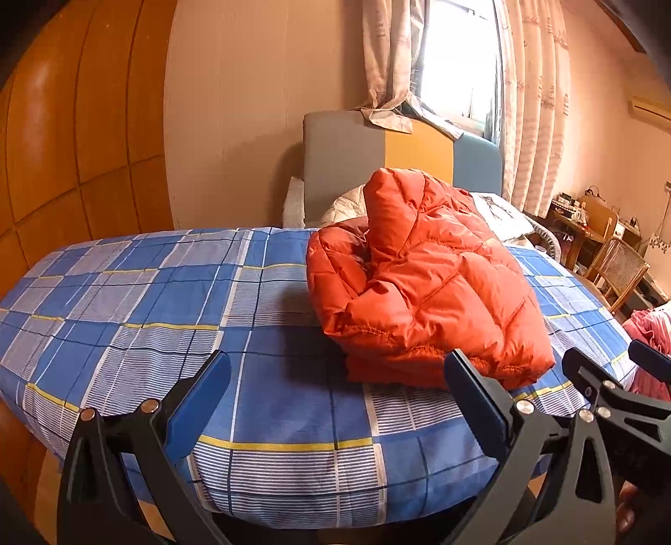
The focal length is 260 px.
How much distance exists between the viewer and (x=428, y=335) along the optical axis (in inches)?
7.59

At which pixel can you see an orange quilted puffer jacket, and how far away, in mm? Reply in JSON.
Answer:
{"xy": [424, 285], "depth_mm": 223}

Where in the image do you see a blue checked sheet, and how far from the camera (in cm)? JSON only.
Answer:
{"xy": [176, 302], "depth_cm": 33.9}

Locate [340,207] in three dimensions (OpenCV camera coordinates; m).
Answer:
(0.017, -0.275, 0.929)

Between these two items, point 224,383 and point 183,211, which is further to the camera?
point 183,211

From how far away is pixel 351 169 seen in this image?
1.103 m

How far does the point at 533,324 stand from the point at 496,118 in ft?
5.220

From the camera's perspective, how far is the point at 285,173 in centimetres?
139.4

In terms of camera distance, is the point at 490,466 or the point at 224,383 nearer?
the point at 224,383

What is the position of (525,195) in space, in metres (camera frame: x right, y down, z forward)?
(1.266, -0.571, 1.310)

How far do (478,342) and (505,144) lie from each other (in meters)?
1.550

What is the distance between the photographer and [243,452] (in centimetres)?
18.0

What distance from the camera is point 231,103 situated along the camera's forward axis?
1134 millimetres

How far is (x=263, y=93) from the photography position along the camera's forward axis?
112.8 centimetres

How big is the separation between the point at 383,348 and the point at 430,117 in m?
1.367

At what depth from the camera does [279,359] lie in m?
0.276

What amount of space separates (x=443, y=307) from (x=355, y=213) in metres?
0.786

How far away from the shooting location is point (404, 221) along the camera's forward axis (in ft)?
0.896

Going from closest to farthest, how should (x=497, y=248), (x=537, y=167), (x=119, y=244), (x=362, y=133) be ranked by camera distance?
(x=497, y=248) < (x=119, y=244) < (x=362, y=133) < (x=537, y=167)
